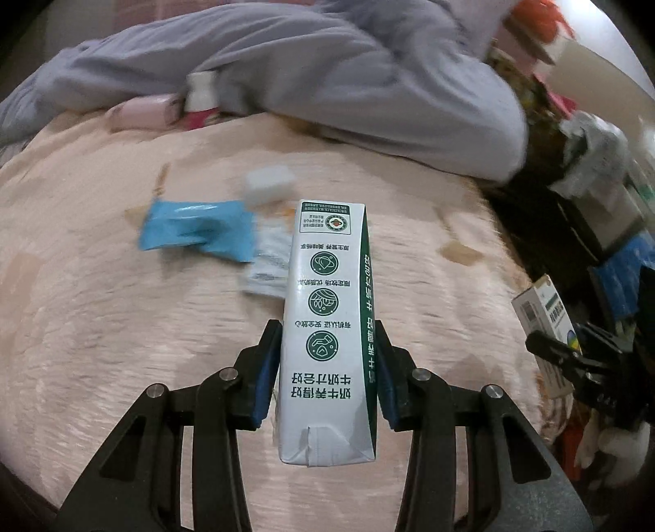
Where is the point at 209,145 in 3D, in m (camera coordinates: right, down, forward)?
(-0.158, -0.168, 0.293)

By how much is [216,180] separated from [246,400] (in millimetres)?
288

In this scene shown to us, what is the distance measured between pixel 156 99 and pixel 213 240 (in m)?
0.303

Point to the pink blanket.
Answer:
(102, 327)

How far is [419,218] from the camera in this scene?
1.045ft

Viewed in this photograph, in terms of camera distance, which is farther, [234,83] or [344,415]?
[234,83]

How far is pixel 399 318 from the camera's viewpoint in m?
0.234

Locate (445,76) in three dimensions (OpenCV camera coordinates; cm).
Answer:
(16.3, -25.9, 23.9)

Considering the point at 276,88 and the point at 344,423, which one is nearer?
the point at 344,423

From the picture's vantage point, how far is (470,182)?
0.362 m

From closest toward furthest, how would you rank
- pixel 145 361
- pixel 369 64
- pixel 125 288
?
pixel 145 361, pixel 125 288, pixel 369 64

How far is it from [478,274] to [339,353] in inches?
10.62

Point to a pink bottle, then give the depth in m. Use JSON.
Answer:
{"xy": [201, 102], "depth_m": 0.289}

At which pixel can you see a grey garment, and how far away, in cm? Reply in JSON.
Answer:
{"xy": [328, 82], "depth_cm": 27.2}

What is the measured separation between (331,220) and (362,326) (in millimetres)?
55

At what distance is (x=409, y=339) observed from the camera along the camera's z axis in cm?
22.2

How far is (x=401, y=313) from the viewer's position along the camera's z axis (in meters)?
0.238

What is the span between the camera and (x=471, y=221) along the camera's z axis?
328mm

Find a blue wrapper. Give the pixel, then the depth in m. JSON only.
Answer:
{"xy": [197, 231], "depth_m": 0.221}

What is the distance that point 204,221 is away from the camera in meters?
0.220

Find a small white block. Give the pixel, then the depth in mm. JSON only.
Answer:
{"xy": [270, 184], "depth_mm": 263}

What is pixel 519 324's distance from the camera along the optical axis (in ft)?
0.829
